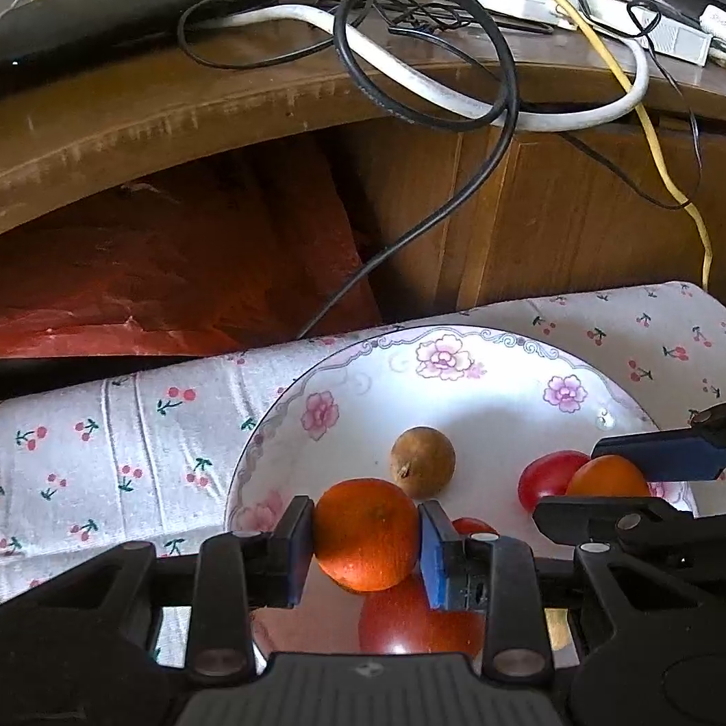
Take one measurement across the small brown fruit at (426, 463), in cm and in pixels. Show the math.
Real span ~ 2.6 cm
Opposite edges: (389, 463), (455, 463)
Apparent span = 455 - 389 = 66 px
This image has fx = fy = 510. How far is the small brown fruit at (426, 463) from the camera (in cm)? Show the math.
Distance from the camera = focal length * real span / apparent span = 510 * 2.6 / 66 = 20.1 cm
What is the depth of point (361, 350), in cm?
22.0
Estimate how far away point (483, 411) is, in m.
0.226
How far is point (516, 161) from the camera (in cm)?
20.7
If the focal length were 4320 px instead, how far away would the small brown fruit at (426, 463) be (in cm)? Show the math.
Distance from the camera = focal length * real span / apparent span = 4320 * 2.6 / 66 = 170.2 cm
